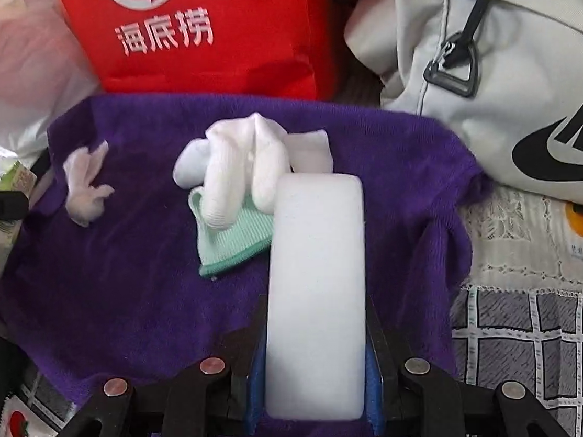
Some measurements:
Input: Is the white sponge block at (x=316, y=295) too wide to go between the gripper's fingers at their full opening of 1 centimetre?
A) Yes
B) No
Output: A) Yes
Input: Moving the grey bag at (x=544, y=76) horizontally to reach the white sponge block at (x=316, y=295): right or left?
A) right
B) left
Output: B) left
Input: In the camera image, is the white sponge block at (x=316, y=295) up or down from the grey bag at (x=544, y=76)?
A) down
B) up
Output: A) down
